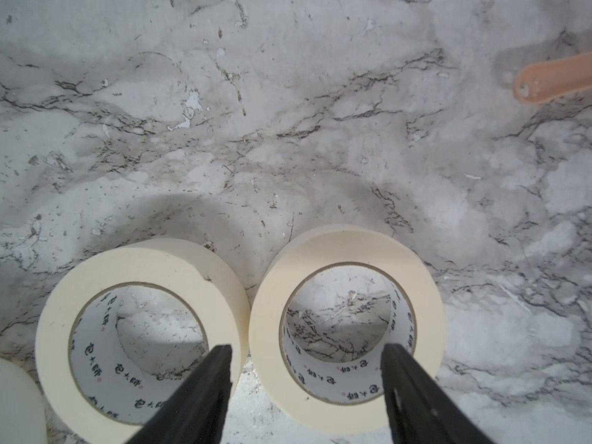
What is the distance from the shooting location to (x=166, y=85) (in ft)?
0.54

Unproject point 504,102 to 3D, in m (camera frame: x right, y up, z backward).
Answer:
(0.143, 0.076, -0.168)

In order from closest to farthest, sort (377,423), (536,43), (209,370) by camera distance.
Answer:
(209,370) → (377,423) → (536,43)

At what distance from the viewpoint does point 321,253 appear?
138mm

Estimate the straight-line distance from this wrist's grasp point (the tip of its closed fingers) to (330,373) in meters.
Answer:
0.09

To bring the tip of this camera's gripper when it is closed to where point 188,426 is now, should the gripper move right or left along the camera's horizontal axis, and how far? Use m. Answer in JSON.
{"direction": "left", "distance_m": 0.030}

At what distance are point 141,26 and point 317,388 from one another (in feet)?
0.79

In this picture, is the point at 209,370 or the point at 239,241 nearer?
the point at 209,370

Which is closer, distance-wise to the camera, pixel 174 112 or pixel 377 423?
pixel 377 423

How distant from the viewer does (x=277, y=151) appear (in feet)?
0.55

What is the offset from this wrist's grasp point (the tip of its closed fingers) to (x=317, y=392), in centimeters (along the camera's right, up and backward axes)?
(1.1, -4.4, -5.2)

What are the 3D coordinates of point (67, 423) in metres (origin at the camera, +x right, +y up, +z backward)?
(-0.131, -0.107, -0.144)

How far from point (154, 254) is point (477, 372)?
0.758 feet

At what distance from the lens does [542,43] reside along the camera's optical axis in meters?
0.17

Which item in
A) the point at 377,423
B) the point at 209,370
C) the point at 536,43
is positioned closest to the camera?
the point at 209,370

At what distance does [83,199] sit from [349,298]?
193 mm

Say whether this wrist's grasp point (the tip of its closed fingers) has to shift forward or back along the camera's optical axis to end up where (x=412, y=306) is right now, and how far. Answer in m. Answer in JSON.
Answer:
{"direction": "forward", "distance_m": 0.045}

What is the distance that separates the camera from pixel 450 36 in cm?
16.5

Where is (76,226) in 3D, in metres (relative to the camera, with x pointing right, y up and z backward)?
(-0.150, -0.003, -0.171)

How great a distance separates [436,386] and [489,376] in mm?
160

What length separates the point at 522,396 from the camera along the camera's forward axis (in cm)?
18.2

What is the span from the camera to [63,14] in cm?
16.2

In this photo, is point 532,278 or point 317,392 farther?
point 532,278

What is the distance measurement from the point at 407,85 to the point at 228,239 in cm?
15.6

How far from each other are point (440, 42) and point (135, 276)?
0.23m

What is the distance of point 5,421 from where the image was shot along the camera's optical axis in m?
0.15

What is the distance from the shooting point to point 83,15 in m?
0.16
